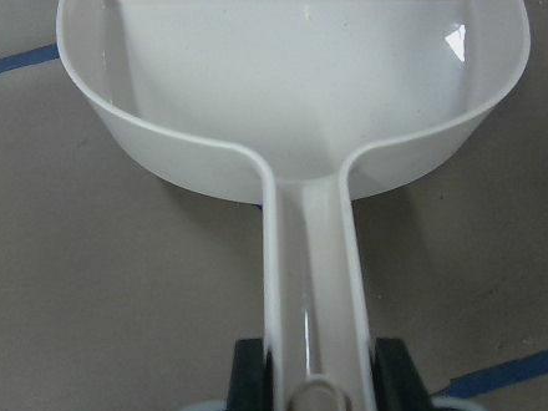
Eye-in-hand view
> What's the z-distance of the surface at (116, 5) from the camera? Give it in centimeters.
Roughly 29 cm
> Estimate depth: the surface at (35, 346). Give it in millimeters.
Roughly 294 mm
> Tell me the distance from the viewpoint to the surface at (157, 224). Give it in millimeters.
Roughly 307 mm
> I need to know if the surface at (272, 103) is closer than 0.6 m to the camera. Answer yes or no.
Yes
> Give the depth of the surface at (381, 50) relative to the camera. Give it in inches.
Roughly 11 in
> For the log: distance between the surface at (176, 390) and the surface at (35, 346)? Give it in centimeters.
Roughly 7 cm
